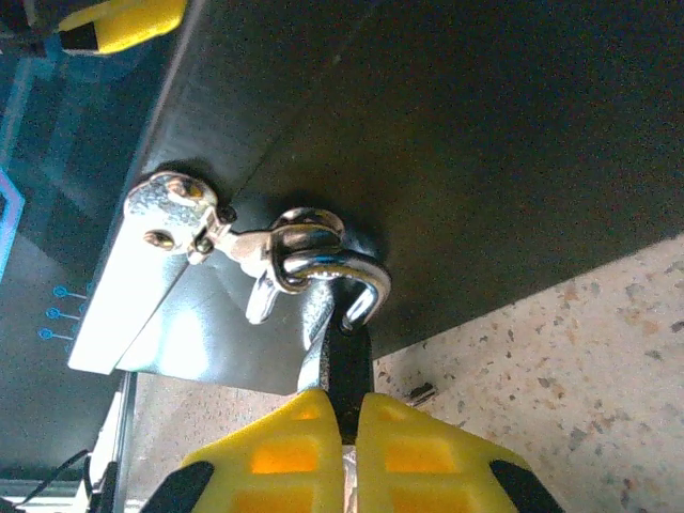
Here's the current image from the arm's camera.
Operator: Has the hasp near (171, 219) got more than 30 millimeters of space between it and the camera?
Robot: Yes
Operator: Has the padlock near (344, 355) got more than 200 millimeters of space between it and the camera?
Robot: No
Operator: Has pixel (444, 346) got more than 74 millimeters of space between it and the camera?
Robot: Yes
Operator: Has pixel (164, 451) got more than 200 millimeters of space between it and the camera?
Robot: Yes
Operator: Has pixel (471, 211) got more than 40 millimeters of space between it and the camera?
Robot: Yes
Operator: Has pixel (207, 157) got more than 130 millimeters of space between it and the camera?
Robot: No
